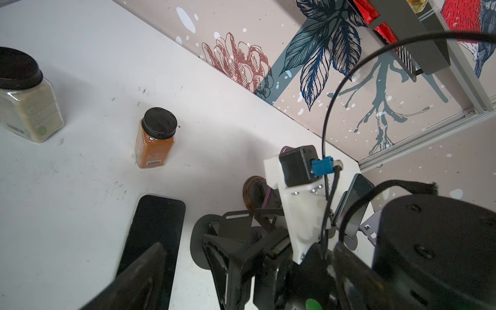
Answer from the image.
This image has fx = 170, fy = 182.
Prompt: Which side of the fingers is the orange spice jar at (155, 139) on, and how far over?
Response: Left 12.3 cm.

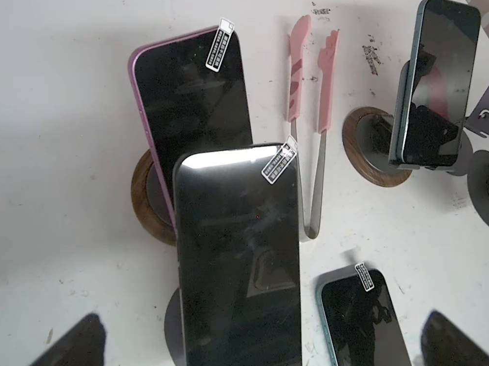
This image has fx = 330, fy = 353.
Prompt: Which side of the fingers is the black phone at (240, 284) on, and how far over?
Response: Left 1.0 cm.

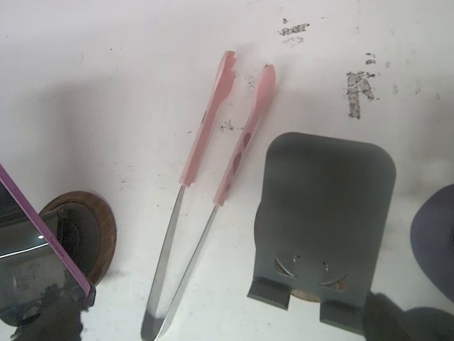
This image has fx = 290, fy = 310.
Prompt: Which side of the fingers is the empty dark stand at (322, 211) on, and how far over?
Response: Right 5.6 cm.

